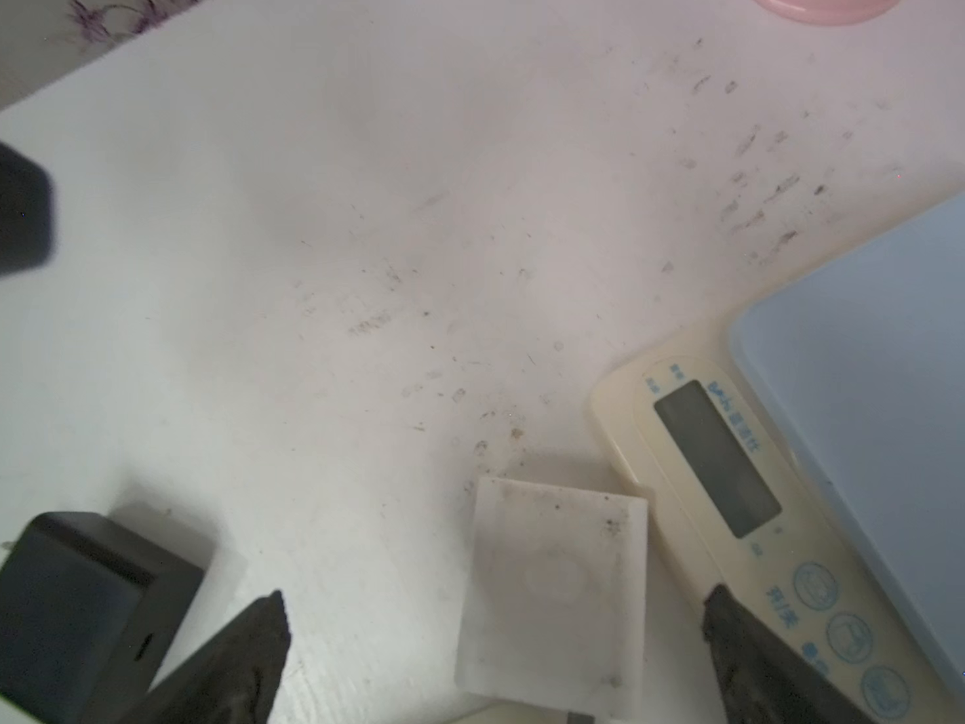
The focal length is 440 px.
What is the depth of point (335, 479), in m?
0.173
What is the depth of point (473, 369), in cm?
18.2
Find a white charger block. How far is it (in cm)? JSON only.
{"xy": [556, 585], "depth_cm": 13.3}
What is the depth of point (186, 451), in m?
0.179
